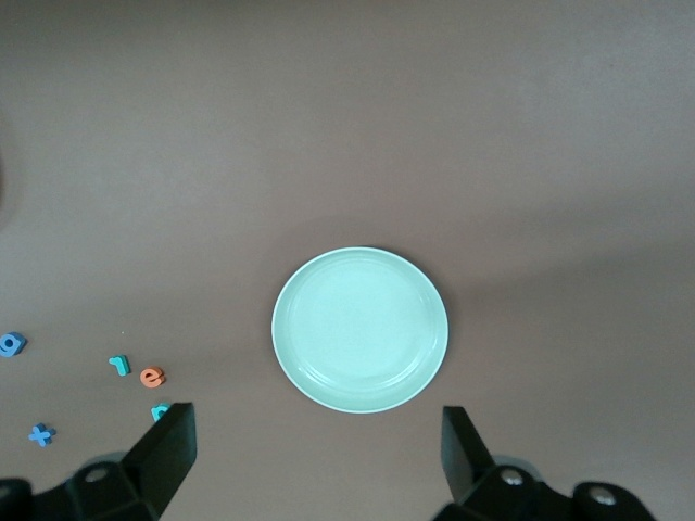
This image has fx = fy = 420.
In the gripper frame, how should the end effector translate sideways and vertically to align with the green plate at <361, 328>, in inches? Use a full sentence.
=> In the tool frame, pointing the fingers straight at the green plate at <361, 328> calls for a shift of 1 in to the right and 2 in down.
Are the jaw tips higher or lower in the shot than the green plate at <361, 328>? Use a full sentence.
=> In the shot, the jaw tips appear lower than the green plate at <361, 328>.
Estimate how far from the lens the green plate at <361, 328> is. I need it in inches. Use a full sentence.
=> In camera coordinates, the green plate at <361, 328> has a depth of 19 in.
